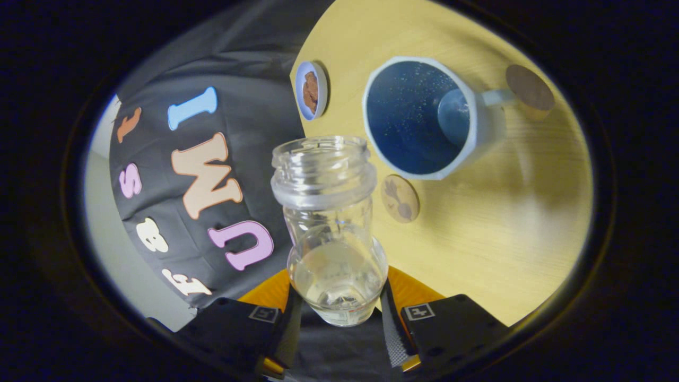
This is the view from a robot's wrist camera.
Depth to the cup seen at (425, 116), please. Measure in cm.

Roughly 13.8cm

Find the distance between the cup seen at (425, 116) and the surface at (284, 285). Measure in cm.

Roughly 20.2cm

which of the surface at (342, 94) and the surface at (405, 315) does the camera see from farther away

The surface at (342, 94)

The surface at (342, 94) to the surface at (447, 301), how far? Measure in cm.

Roughly 37.8cm

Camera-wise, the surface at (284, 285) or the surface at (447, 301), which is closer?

The surface at (447, 301)

